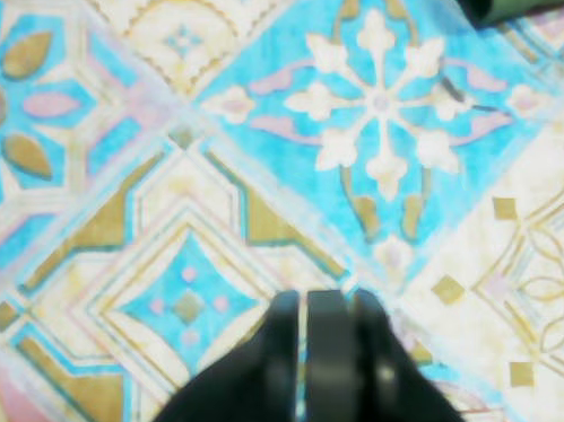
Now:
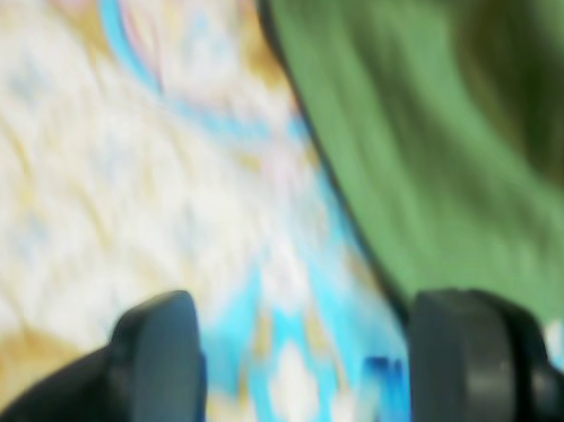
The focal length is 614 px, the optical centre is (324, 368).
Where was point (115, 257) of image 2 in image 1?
out of view
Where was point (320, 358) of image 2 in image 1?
[399, 19]
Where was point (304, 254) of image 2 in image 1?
out of view
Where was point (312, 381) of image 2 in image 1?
[392, 35]
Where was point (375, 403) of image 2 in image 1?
[442, 53]
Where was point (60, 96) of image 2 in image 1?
out of view
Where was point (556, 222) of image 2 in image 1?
out of view
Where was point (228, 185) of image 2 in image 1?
out of view
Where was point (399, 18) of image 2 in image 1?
out of view
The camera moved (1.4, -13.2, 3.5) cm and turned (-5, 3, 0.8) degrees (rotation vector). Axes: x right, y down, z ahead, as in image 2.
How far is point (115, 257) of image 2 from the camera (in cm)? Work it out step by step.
In image 1: out of view, so can't triangulate
Depth: about 15.6 cm
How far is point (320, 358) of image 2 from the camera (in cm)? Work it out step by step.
In image 1: (399, 19)
Lens distortion: small
With the camera's turn undone = (399, 19) rotated by (5, -3, -0.8) degrees = (364, -55)
Shift in y = -55 - 358 = -413 px
Pixels from centre = -55 - 368 = -423 px
Depth = (focal length * move down - pixels from centre * move ahead) / shift = (614 * (-13.2) - (-423) * 3.5) / (-413) = (-8104.8 - (-1480.5)) / (-413) = -6624.3 / (-413) = 16.0 cm
